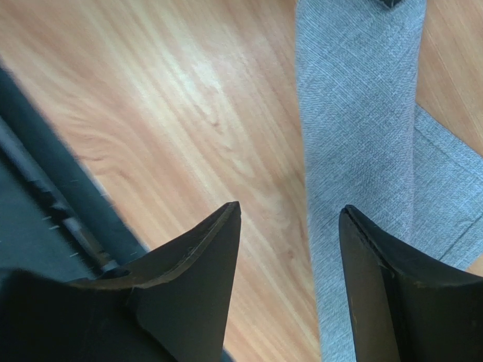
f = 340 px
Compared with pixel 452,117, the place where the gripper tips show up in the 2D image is lower.
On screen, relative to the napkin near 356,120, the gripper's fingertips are lower.
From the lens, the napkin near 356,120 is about 15.7 centimetres away.
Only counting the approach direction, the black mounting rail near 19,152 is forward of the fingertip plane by 5.3 centimetres.
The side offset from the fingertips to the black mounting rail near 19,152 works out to 16.1 centimetres left.
